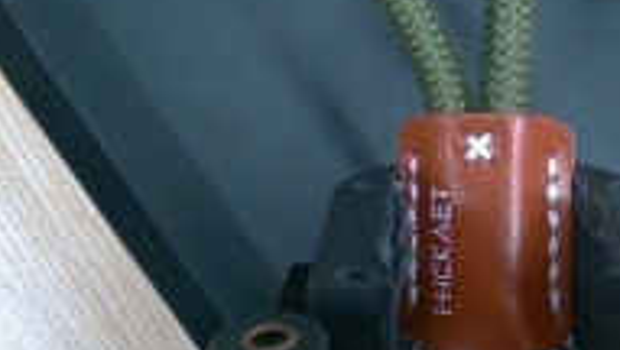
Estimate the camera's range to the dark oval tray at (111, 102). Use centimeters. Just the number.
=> 19.9
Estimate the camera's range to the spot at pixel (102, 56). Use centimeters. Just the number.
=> 20.1
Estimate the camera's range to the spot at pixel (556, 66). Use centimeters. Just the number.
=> 18.7
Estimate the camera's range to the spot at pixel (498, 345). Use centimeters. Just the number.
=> 9.2
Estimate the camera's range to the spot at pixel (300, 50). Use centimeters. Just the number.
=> 19.5
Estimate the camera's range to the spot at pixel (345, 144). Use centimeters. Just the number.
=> 19.1
